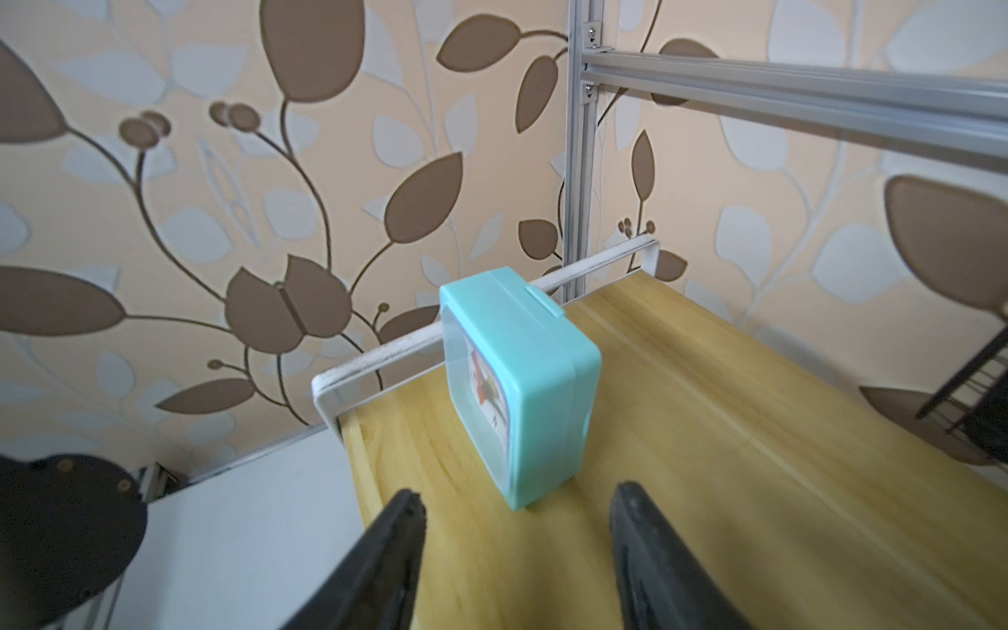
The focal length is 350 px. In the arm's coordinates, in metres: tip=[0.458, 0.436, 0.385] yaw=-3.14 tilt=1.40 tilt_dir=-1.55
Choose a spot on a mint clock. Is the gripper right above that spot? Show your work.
Mint clock: pixel (523, 392)
Going straight down, the gripper lands at: (522, 568)
Error right in the picture ≈ 0.004 m
Error up in the picture ≈ 0.019 m
Picture right, in the arm's axes = (cos(yaw), sin(yaw)) = (cos(-3.14), sin(-3.14)) = (-1.000, -0.002)
Picture up, in the arm's axes = (-sin(yaw), cos(yaw)) = (0.002, -1.000)
Move = error right × picture right + error up × picture up = 0.004 × (-1.000, -0.002) + 0.019 × (0.002, -1.000) = (-0.004, -0.019) m
Target = tip + move = (0.458, 0.436) + (-0.004, -0.019) = (0.454, 0.417) m
Distance to move = √((-0.004)² + (-0.019)²) = 0.019 m
Lined up (within 0.02 m)? 0.019 < 0.02, so yes
